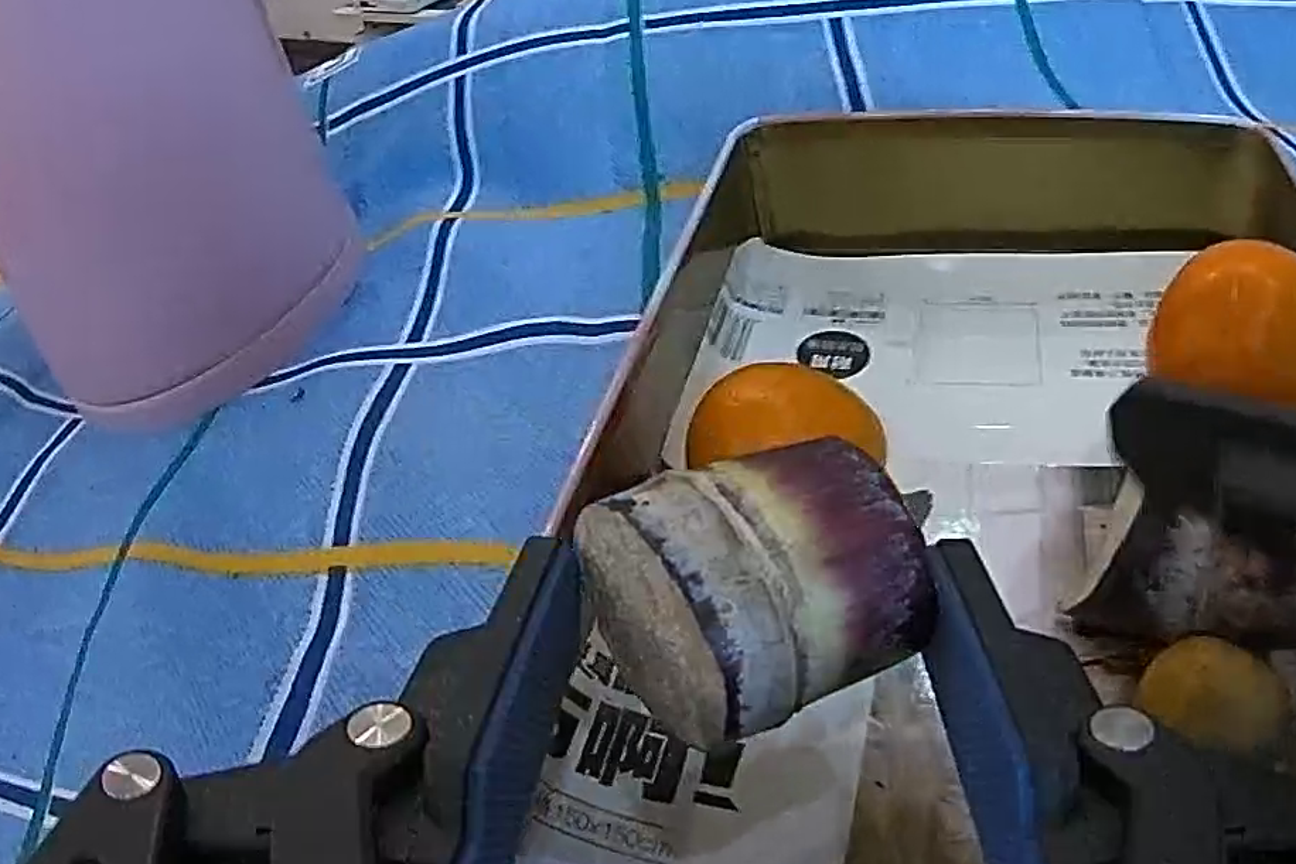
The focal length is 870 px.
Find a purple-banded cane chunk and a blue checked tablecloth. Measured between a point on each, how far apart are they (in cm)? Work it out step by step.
Purple-banded cane chunk: pixel (761, 607), depth ≈ 9.6 cm
Blue checked tablecloth: pixel (195, 494), depth ≈ 21.3 cm
Difference across the image ≈ 16.1 cm
Depth difference = 21.3 - 9.6 = 11.7 cm
Straight-line distance = √(difference across the image² + depth difference²) = √(16.1² + 11.7²) = 19.9 cm
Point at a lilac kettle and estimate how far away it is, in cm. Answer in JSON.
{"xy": [96, 55], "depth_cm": 19.0}
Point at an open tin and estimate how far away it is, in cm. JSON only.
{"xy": [1002, 133], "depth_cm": 22.3}
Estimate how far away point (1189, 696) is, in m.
0.114
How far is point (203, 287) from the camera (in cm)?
23.8
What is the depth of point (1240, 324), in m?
0.112
